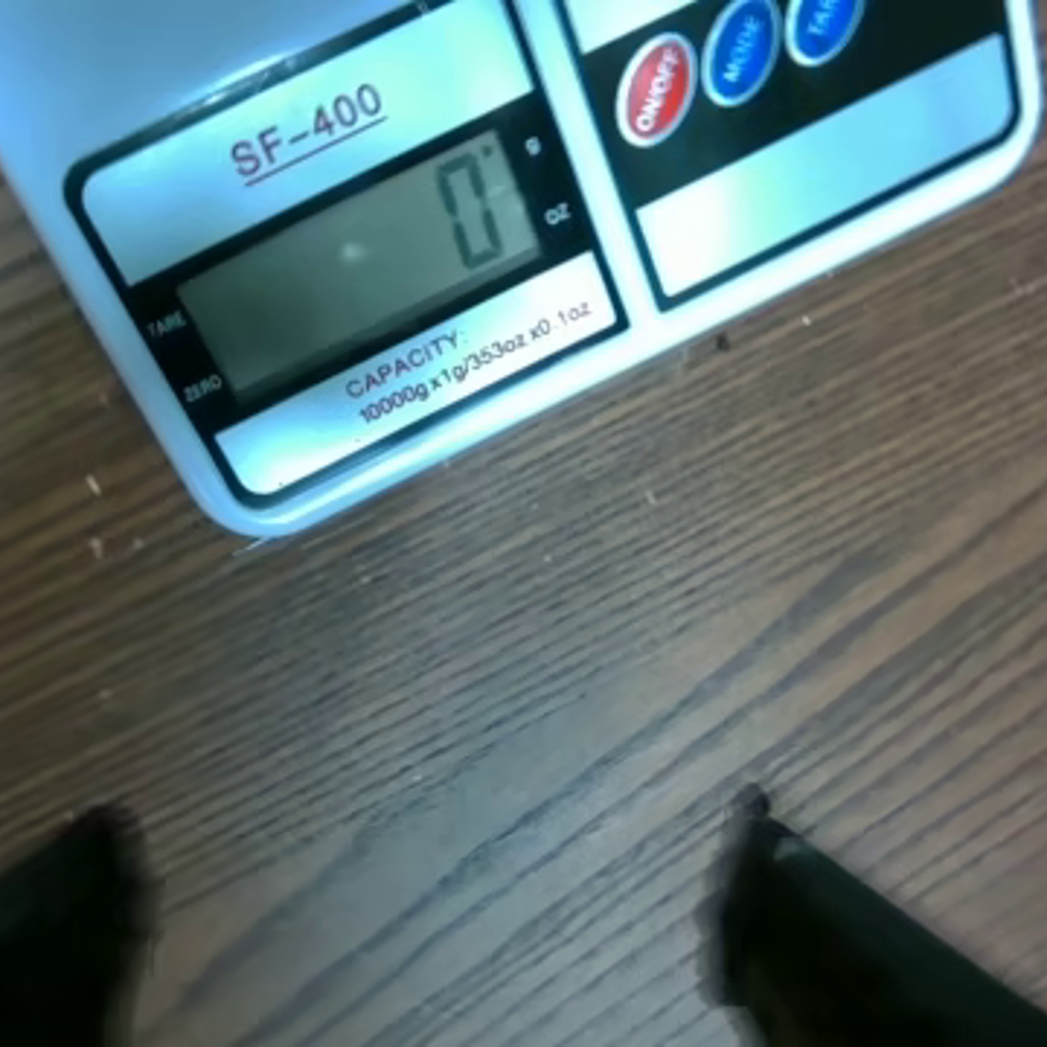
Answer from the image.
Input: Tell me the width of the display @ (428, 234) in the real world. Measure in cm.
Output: 2.0 centimeters
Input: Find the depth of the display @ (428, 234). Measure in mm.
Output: 140 millimeters
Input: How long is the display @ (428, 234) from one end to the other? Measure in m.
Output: 0.052 meters
